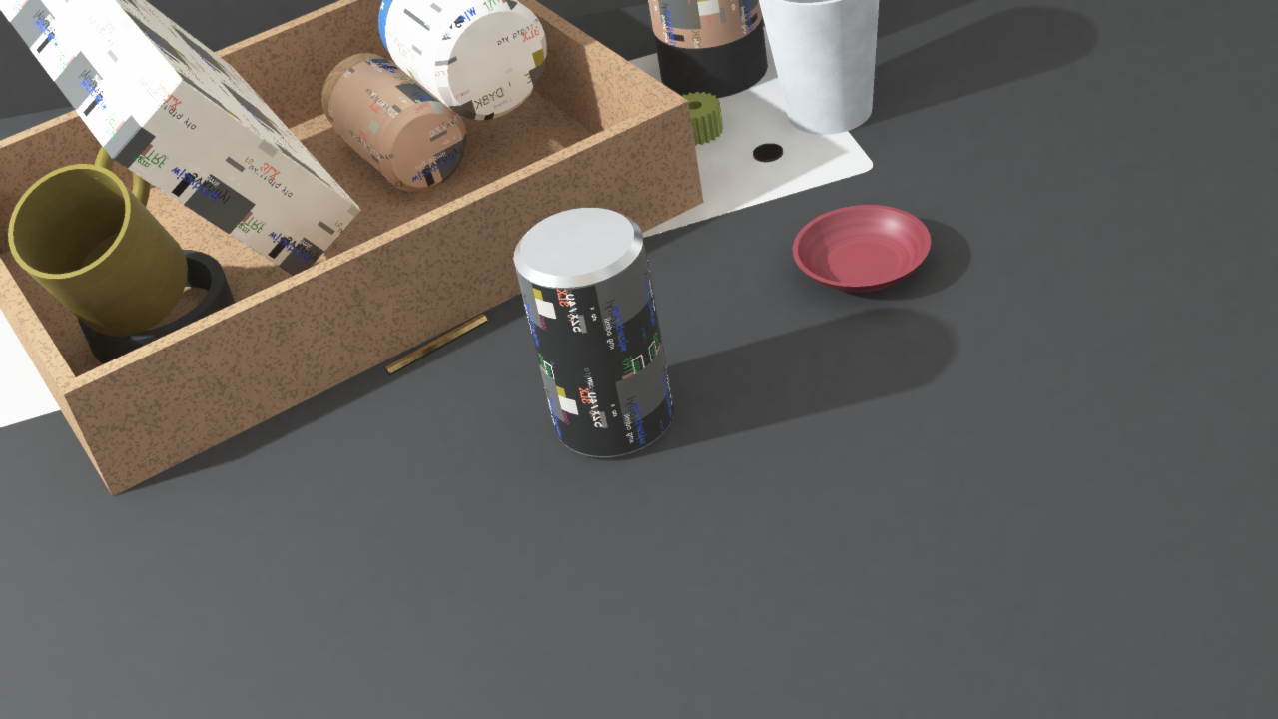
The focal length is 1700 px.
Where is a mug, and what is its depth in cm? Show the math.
Location: (83, 232)
Edges: (37, 182), (175, 305)
Apparent span = √((175 - 37)² + (305 - 182)²) = 185 px
True span ≈ 10.4 cm
Depth = focal length · true span / apparent span = 1700 · 10.4 / 185 = 95.6 cm
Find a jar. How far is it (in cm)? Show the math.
Location: (393, 122)
Edges: (363, 157), (421, 86)
Apparent span = √((421 - 363)² + (157 - 86)²) = 92 px
True span ≈ 6.0 cm
Depth = focal length · true span / apparent span = 1700 · 6.0 / 92 = 110.9 cm
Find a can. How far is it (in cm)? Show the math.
Location: (595, 331)
Edges: (569, 210), (628, 453)
Apparent span = √((628 - 569)² + (453 - 210)²) = 250 px
True span ≈ 13.3 cm
Depth = focal length · true span / apparent span = 1700 · 13.3 / 250 = 90.4 cm
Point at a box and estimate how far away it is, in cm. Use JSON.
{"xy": [187, 124], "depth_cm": 92.0}
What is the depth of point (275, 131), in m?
1.02
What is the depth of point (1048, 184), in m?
1.04
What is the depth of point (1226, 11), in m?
1.16
